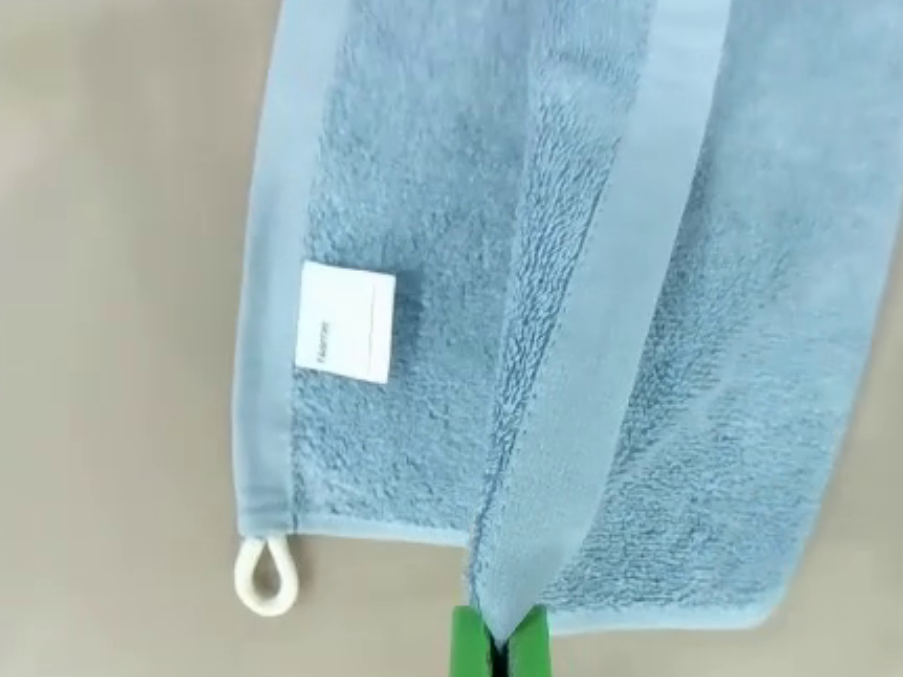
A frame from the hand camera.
Determine whether the white label is narrower than 7cm.
yes

